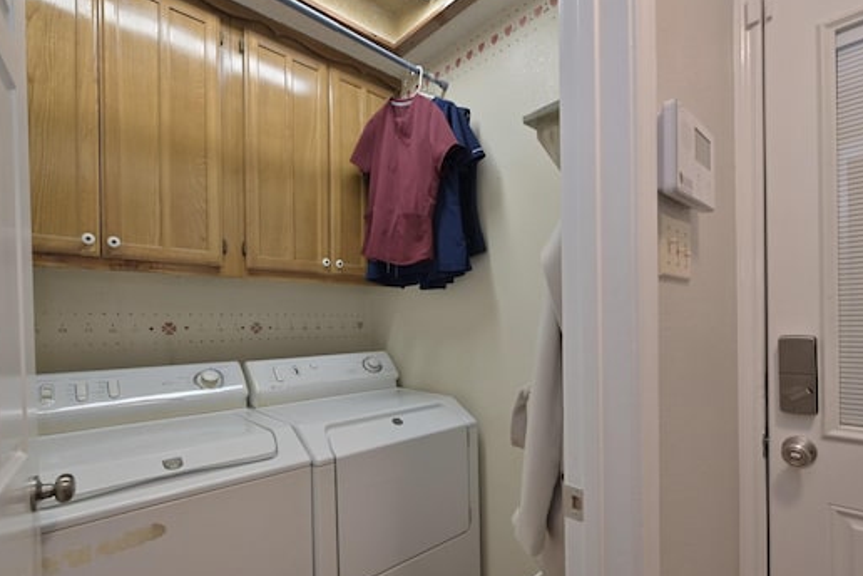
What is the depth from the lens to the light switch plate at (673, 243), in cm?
78.8
